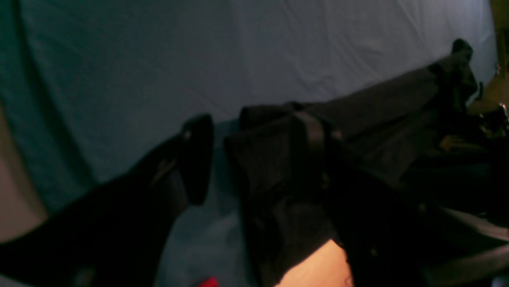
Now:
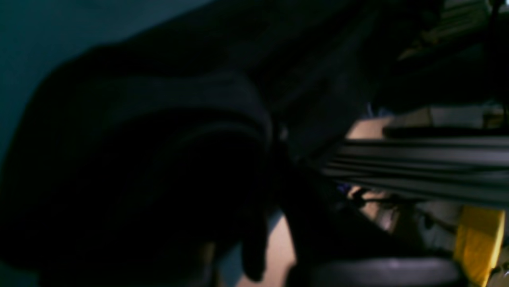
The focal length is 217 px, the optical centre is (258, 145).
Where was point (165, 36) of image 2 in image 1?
[329, 109]
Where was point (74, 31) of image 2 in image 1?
[298, 95]
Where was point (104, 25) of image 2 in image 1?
[308, 96]
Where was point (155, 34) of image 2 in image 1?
[326, 107]
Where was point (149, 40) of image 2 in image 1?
[323, 109]
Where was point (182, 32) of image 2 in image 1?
[336, 110]
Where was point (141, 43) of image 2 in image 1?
[321, 110]
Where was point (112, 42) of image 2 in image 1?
[310, 105]
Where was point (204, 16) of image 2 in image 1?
[345, 105]
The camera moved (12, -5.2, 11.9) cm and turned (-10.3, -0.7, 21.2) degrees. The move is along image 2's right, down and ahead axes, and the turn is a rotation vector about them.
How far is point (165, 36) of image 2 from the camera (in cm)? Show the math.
Match in image 1: (329, 109)
Lens distortion: small
Without the rotation = (329, 109) rotated by (10.3, 0.7, -21.2) degrees = (310, 42)
Disparity in x = 310 - 165 = 145 px
Pixels from centre = 310 - 258 = 52 px
Depth = (focal length * move right - pixels from centre * move ahead) / disparity = (217 * 12 - 52 * 11.9) / 145 = (2604 - 618.8) / 145 = 1985.2 / 145 = 13.7 cm
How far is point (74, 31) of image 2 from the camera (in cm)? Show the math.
Match in image 1: (298, 95)
Lens distortion: small
Without the rotation = (298, 95) rotated by (10.3, 0.7, -21.2) degrees = (274, 40)
Disparity in x = 274 - 74 = 200 px
Pixels from centre = 274 - 258 = 16 px
Depth = (focal length * move right - pixels from centre * move ahead) / disparity = (217 * 12 - 16 * 11.9) / 200 = (2604 - 190.4) / 200 = 2413.6 / 200 = 12.1 cm
